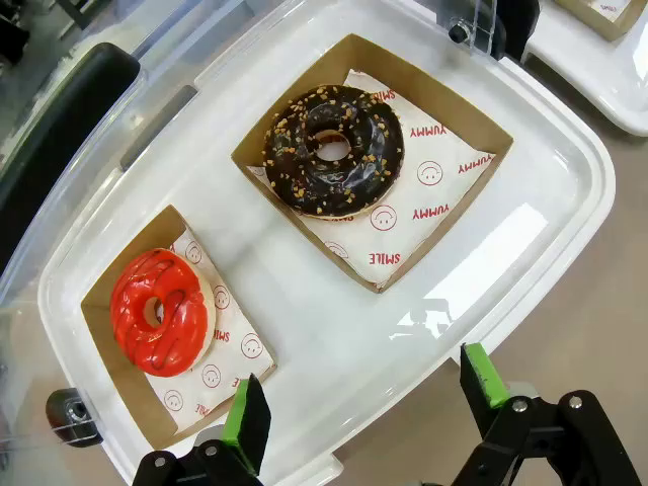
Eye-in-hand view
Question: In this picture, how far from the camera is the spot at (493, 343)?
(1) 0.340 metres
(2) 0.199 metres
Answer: (2) 0.199 metres

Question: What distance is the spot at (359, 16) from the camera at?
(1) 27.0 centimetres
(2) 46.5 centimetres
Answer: (1) 27.0 centimetres

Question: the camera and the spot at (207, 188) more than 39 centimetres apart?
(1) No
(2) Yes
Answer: (1) No

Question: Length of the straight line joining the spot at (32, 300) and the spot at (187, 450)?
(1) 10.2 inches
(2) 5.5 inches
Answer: (1) 10.2 inches

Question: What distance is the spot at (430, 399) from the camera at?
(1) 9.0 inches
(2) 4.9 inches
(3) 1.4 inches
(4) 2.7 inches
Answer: (1) 9.0 inches

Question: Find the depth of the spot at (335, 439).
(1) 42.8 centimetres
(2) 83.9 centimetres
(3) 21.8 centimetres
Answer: (3) 21.8 centimetres

